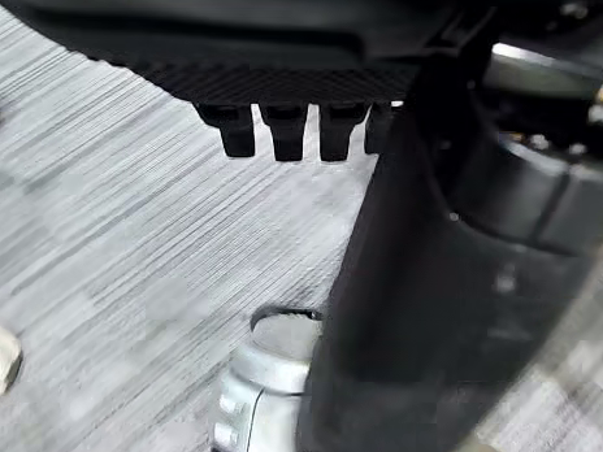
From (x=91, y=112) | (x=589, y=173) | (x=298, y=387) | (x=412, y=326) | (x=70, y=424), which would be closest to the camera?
(x=589, y=173)

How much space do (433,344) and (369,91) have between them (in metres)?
0.049

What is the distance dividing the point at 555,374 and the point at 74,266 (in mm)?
737

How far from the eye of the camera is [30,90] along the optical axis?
69.8 centimetres

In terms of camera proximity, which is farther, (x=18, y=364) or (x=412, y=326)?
(x=18, y=364)

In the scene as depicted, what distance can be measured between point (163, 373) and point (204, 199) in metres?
0.264

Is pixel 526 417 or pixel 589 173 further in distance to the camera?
pixel 526 417

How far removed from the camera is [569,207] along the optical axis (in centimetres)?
5.0

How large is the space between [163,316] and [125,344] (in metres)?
0.063

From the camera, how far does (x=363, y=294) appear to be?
0.073 m

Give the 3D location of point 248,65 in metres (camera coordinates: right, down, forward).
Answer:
(-0.009, -0.027, 0.065)

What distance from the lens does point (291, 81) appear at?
0.073 meters

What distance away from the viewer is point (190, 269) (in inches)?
24.06

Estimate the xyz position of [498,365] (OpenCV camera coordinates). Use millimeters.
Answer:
(34, 24, 68)

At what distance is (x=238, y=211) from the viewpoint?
63.7 cm

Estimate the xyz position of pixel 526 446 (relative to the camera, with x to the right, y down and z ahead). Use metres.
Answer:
(0.317, 0.309, 0.556)

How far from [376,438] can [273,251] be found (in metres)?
0.530

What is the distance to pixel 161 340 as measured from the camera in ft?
1.914

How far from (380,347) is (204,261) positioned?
0.565 metres

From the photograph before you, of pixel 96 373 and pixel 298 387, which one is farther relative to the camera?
pixel 96 373

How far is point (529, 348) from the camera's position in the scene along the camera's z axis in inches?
2.59

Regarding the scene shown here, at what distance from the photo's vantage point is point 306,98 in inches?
3.22

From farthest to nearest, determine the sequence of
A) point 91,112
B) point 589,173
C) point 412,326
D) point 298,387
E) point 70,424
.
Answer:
point 91,112, point 70,424, point 298,387, point 412,326, point 589,173
